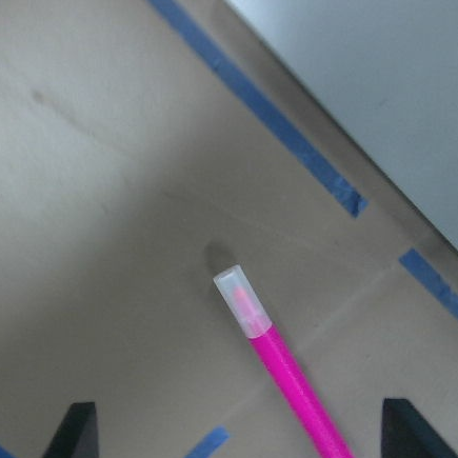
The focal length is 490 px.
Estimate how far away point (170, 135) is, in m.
0.24
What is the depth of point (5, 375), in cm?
27.2
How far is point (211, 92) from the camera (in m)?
0.24
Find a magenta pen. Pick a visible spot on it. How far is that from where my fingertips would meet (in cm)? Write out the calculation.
Where the fingertips would meet: at (236, 412), depth ≈ 16.0 cm
Magenta pen: at (232, 282), depth ≈ 25.3 cm
Ahead = object depth - fingertip depth = 25.3 - 16.0 = 9.3 cm
Right of the fingertips ≈ 0.5 cm
Down from the fingertips ≈ -3.4 cm
Distance = √(ahead² + right² + down²) = √(9.3² + 0.5² + (-3.4)²) = 9.9 cm
